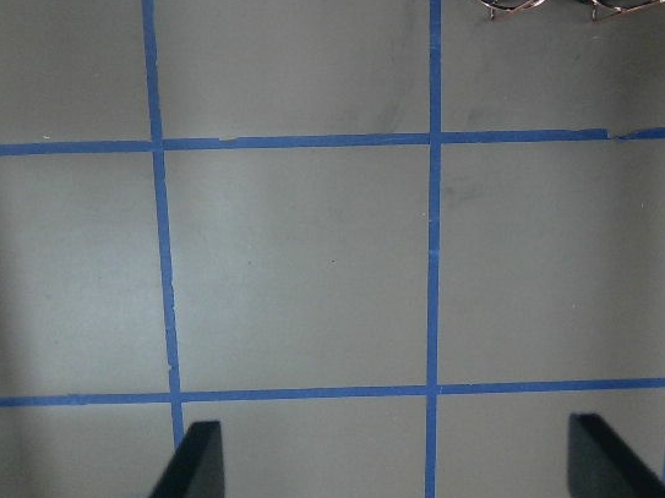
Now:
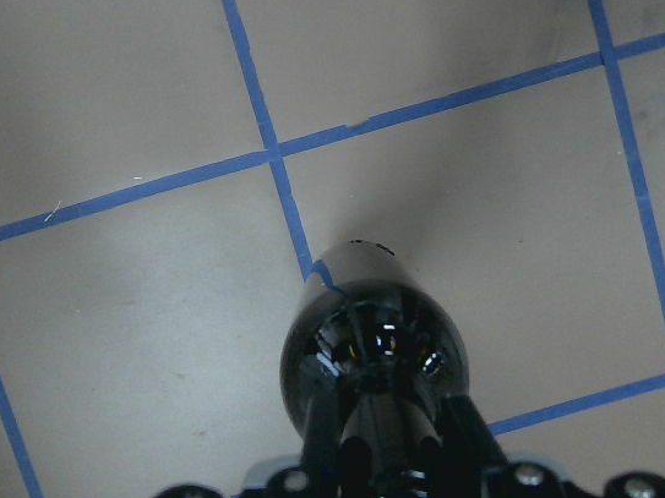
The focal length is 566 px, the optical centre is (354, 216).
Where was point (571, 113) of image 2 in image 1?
[395, 174]
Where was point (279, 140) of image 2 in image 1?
[164, 136]
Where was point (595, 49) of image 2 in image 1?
[426, 130]
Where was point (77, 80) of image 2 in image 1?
[13, 47]
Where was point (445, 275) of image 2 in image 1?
[269, 271]
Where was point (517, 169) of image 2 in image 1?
[343, 206]
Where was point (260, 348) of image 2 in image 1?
[115, 289]
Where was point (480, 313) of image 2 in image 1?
[290, 306]
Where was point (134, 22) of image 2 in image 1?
[67, 14]
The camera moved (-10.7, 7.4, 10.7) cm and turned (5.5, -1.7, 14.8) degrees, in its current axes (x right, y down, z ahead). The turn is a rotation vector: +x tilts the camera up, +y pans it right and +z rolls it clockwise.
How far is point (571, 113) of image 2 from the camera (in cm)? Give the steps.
In image 1: (395, 174)
Lens distortion: small
Corrected for the turn = (395, 174) rotated by (-5.5, 1.7, -14.8) degrees = (406, 217)
Shift in x = 406 - 571 = -165 px
Pixels from centre = 406 - 354 = 52 px
Depth = (focal length * move right - pixels from centre * move ahead) / shift = (566 * (-10.7) - 52 * 10.7) / (-165) = (-6056.2 - 556.4) / (-165) = -6612.6 / (-165) = 40.1 cm
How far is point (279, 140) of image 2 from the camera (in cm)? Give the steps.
In image 1: (164, 136)
Lens distortion: small
Corrected for the turn = (164, 136) rotated by (-5.5, 1.7, -14.8) degrees = (176, 239)
Shift in x = 176 - 279 = -103 px
Pixels from centre = 176 - 354 = -178 px
Depth = (focal length * move right - pixels from centre * move ahead) / shift = (566 * (-10.7) - (-178) * 10.7) / (-103) = (-6056.2 - (-1904.6)) / (-103) = -4151.6 / (-103) = 40.3 cm
